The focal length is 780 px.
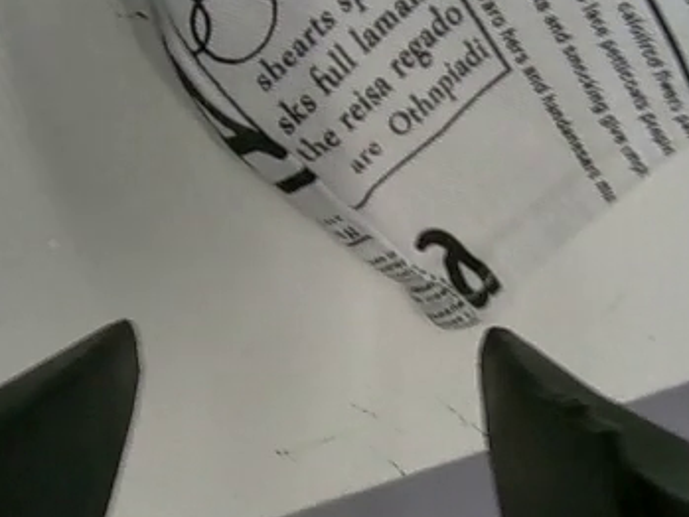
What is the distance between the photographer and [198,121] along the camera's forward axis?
7.15 inches

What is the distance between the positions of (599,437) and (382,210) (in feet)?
0.393

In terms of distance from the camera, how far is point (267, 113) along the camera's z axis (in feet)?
0.584

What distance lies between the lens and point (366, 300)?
225 mm

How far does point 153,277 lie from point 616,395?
17.3 centimetres

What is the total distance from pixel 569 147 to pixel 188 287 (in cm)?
11.0

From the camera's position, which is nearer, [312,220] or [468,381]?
[312,220]

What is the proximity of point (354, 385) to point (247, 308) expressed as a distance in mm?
48

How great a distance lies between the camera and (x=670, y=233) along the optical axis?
239 mm

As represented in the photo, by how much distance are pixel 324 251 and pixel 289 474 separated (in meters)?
0.091

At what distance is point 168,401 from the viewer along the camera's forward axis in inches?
9.04

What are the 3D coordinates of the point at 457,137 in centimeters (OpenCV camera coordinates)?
(2.9, -3.1, 19.9)

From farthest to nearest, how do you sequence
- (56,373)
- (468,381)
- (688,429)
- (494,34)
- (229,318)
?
(688,429) → (468,381) → (229,318) → (494,34) → (56,373)

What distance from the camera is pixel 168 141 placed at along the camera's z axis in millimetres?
182

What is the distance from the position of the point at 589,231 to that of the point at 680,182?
0.098ft

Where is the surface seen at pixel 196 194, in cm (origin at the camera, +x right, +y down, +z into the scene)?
(-3.7, -1.6, 19.2)

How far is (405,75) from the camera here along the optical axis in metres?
0.186

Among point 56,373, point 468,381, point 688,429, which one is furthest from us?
point 688,429

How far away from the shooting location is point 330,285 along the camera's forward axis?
0.219m

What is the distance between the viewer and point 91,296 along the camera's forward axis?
20.2cm

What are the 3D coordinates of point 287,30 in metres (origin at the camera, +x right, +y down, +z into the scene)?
(-0.012, -0.049, 0.167)

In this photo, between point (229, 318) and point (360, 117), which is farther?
point (229, 318)

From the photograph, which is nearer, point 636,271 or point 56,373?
point 56,373
